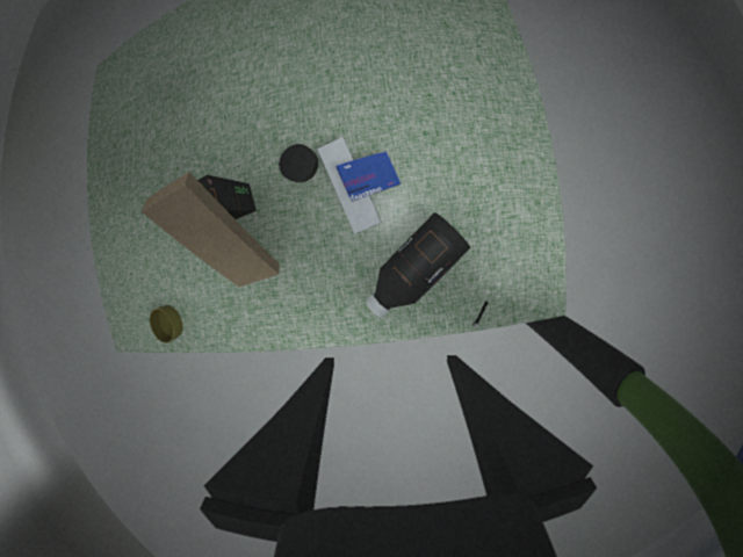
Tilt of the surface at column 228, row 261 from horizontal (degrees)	52
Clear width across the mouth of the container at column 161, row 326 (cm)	6.0
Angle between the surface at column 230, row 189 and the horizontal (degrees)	90
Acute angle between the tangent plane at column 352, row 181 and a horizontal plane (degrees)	29
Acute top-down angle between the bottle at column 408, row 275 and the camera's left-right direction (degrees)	47
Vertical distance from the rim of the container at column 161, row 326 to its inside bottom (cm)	2.4
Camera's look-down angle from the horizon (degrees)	78
